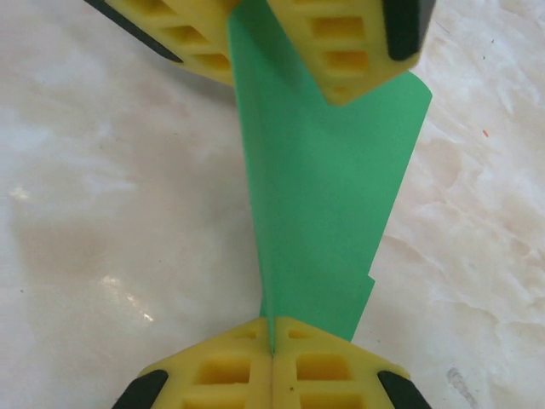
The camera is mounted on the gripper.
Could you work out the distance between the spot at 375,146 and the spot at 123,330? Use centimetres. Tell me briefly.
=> It comes to 11.3 cm.
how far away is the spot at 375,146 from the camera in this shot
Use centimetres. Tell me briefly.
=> I'd estimate 13.9 cm.
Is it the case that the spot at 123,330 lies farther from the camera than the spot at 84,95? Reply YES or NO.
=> NO.
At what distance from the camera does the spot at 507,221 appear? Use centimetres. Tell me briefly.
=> 15.0 cm.
